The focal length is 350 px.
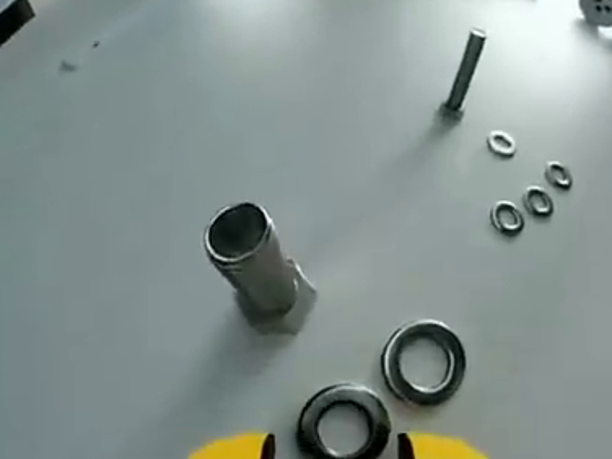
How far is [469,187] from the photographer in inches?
6.45

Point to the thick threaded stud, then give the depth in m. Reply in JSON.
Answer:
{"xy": [253, 262], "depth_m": 0.088}

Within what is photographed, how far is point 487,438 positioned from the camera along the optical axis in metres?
0.108

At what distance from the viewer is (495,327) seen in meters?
0.130

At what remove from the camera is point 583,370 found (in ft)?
0.375

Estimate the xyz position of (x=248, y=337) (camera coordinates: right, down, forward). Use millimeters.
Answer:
(-25, 45, 138)

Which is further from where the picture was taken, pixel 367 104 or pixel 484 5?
pixel 484 5

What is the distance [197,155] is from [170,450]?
152 millimetres

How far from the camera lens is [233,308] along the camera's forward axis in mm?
145

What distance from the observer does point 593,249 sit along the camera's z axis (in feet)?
0.466

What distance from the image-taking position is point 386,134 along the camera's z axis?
0.602 feet

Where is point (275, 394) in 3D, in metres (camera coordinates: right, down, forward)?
(-0.013, 0.065, 0.126)

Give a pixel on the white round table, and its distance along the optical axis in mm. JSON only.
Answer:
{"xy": [77, 246], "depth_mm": 169}

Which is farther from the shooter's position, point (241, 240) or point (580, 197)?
point (580, 197)

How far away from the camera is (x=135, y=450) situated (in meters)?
0.117

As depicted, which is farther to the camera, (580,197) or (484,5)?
(484,5)

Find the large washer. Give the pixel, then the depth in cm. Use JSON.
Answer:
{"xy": [342, 427], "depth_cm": 11.8}

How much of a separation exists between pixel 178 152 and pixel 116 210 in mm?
49

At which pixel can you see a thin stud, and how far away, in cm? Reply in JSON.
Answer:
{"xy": [463, 72], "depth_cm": 16.0}

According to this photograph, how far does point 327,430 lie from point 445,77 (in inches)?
8.76

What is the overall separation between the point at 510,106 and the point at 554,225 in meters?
0.092
